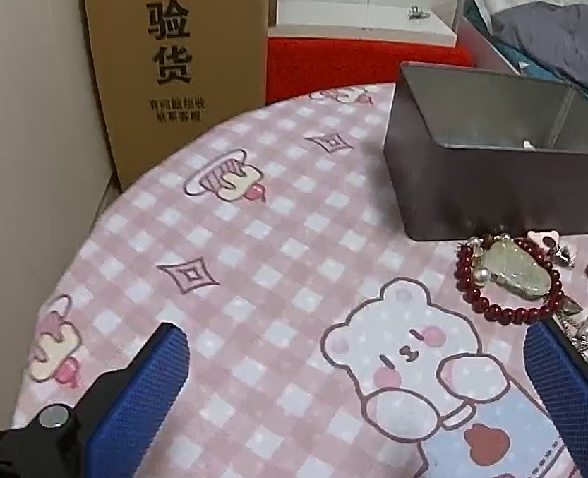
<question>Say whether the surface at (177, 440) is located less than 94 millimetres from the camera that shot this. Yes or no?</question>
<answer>No</answer>
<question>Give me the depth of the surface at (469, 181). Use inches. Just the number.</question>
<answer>8.4</answer>
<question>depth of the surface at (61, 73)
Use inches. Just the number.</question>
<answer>33.1</answer>
